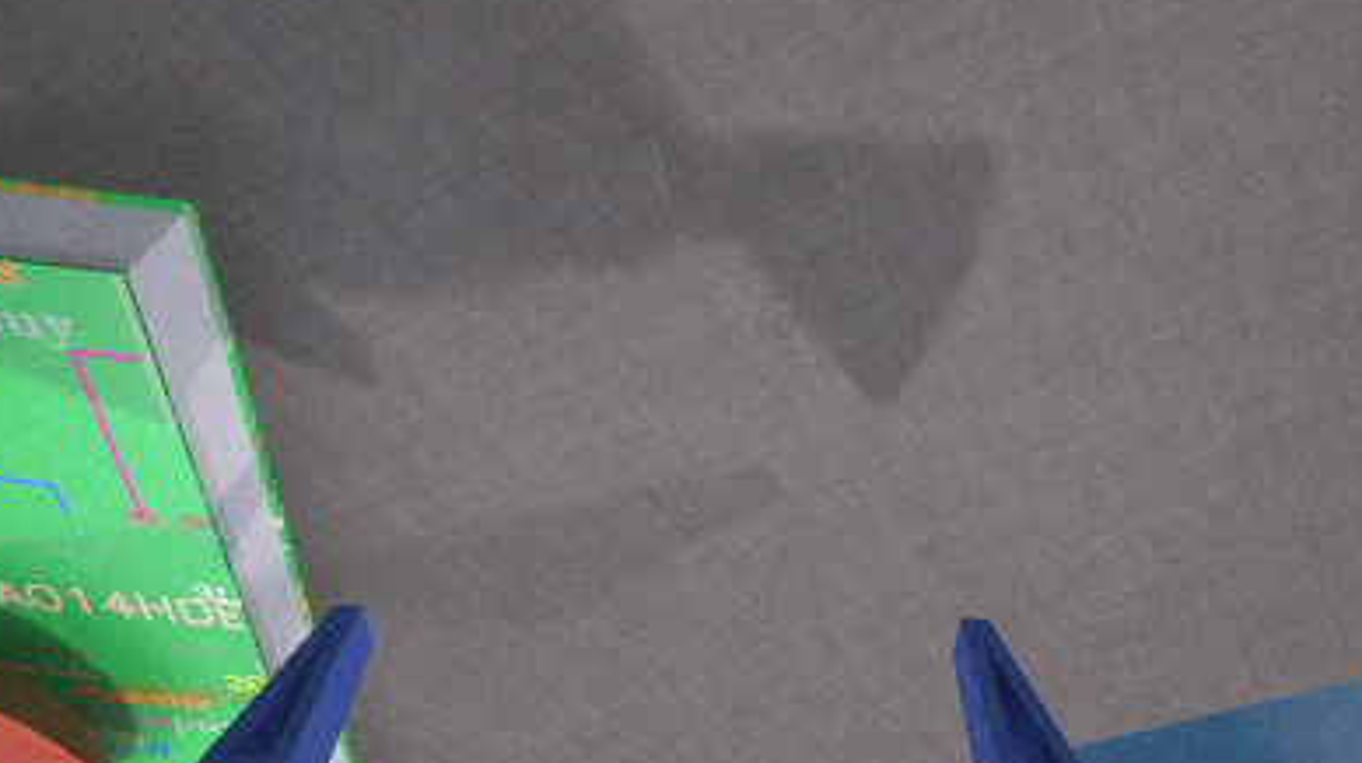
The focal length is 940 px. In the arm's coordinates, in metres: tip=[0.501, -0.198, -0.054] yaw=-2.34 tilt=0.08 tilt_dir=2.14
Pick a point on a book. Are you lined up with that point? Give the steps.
Book: at (68, 495)
Going straight down, the gripper lands at: (684, 421)
Offset right in the image ≈ -0.094 m
Offset up in the image ≈ -0.002 m
Image right, in the arm's axes = (cos(yaw), sin(yaw)) = (cos(-2.34), sin(-2.34)) = (-0.696, -0.718)
Image up, in the arm's axes = (-sin(yaw), cos(yaw)) = (0.718, -0.696)
Move = offset right × image right + offset up × image up = -0.094 × (-0.696, -0.718) + (-0.002) × (0.718, -0.696) = (0.064, 0.069) m
Target = tip + move = (0.501, -0.198) + (0.064, 0.069) = (0.565, -0.129) m
Length of the move = √(0.064² + 0.069²) = 0.094 m
Lined up (within 0.02 m)? 0.094 ≥ 0.02, so no
